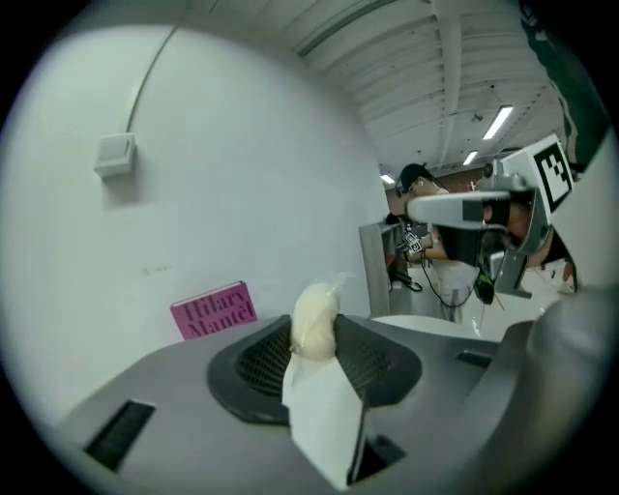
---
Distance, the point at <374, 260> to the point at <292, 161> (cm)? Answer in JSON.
{"value_cm": 68.2}

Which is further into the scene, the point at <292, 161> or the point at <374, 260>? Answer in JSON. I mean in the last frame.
{"value": "point at <374, 260>"}

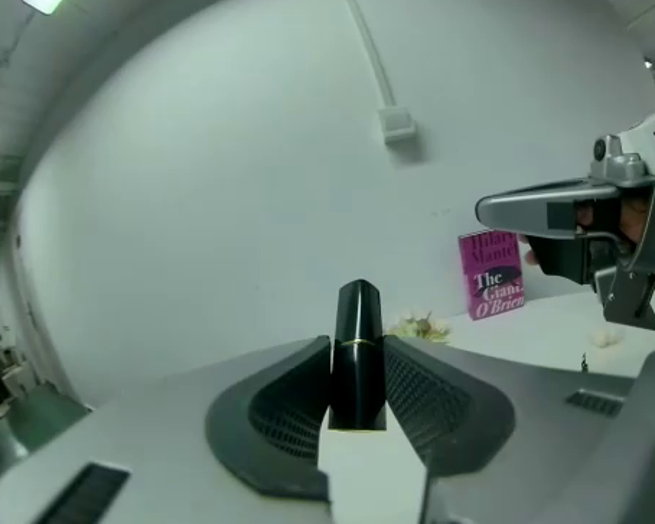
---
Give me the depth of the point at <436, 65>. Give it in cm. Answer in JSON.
{"value_cm": 43.3}

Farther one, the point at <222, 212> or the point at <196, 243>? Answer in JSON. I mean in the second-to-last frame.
{"value": "point at <222, 212>"}

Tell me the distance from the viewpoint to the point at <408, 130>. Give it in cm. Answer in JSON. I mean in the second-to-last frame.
{"value_cm": 183.3}

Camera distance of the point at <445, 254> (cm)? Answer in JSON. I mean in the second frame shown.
{"value_cm": 54.8}

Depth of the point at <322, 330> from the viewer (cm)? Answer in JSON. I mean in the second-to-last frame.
{"value_cm": 10.5}

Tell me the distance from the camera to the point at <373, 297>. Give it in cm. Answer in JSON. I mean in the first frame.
{"value_cm": 85.4}

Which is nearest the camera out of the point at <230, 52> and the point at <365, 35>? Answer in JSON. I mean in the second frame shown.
{"value": "point at <365, 35>"}

